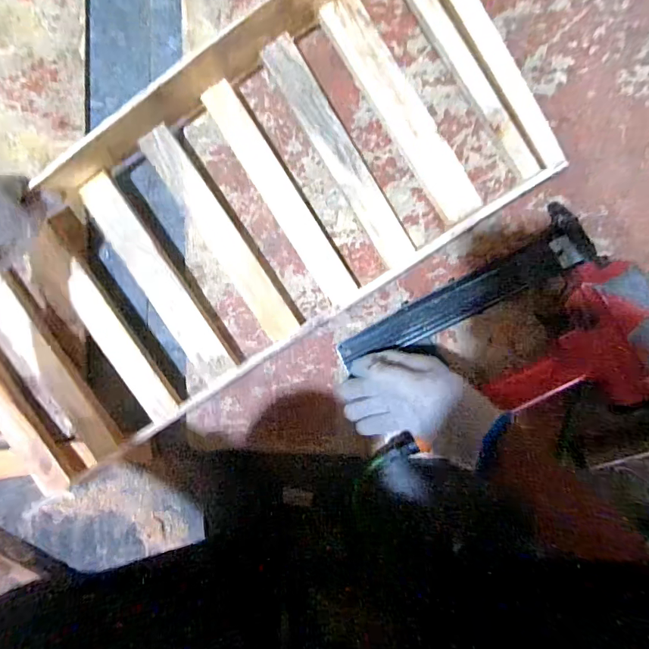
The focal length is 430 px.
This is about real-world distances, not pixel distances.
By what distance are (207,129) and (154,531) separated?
20.60 inches

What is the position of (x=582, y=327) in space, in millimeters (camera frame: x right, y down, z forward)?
(274, 4, 483)

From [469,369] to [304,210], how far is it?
0.268 meters

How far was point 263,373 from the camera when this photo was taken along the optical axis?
1.743ft

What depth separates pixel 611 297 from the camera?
0.466 m

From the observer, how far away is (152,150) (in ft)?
1.572

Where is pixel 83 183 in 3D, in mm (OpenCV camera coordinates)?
(-278, -161, 477)

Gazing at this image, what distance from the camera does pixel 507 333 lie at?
20.29 inches

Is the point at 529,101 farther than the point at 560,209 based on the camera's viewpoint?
No

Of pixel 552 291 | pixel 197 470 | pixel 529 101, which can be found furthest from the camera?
pixel 197 470

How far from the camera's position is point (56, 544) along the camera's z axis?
22.26 inches

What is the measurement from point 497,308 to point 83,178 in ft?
1.654

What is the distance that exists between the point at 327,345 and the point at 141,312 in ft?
0.814

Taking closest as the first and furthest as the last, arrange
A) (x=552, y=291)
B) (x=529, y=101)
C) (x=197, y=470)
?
(x=529, y=101)
(x=552, y=291)
(x=197, y=470)

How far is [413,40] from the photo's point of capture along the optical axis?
508mm

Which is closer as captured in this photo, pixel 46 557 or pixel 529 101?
pixel 529 101

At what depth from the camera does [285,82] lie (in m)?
0.475

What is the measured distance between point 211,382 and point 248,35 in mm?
369

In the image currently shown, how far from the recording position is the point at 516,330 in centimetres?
51.3

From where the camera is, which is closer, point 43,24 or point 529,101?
point 529,101

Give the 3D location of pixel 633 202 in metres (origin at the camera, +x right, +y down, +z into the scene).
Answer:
(0.353, -0.140, 0.526)

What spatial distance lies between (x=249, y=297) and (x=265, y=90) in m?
0.249

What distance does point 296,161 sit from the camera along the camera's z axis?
1.699 ft
